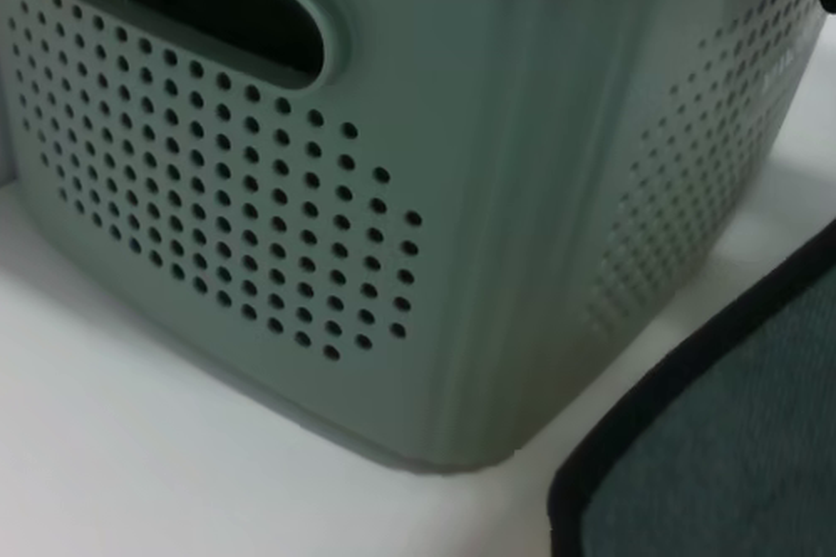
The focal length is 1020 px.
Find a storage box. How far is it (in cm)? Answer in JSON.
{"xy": [434, 171], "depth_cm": 26.3}
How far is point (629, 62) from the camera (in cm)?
24.7
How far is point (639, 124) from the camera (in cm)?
27.2
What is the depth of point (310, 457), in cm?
33.7
